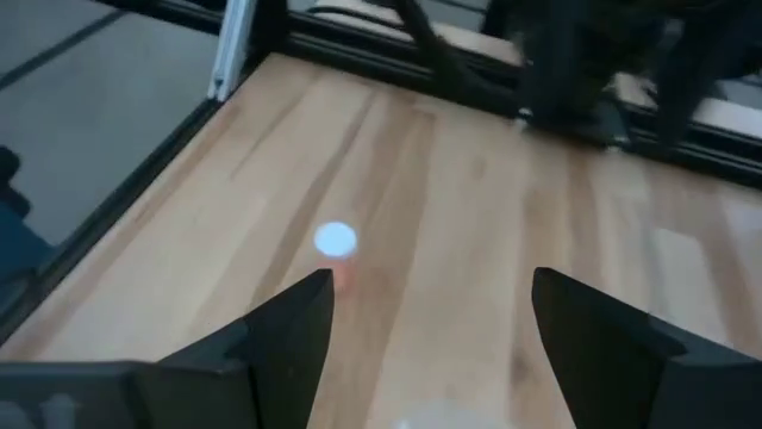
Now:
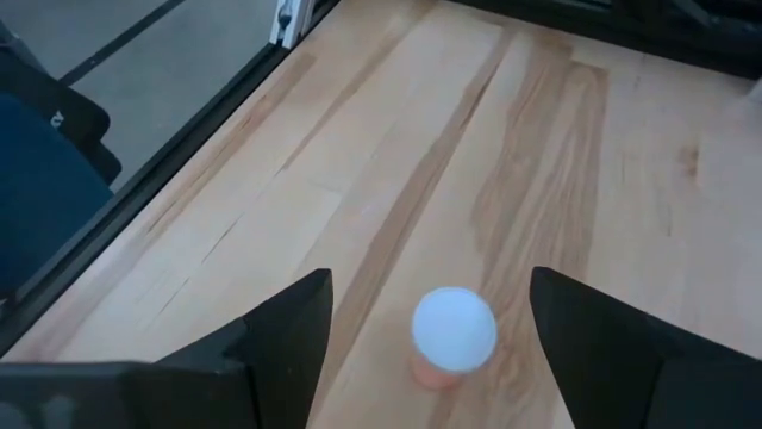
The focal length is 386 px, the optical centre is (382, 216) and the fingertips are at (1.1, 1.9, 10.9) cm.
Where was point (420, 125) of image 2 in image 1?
[317, 153]
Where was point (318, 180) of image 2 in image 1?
[252, 189]
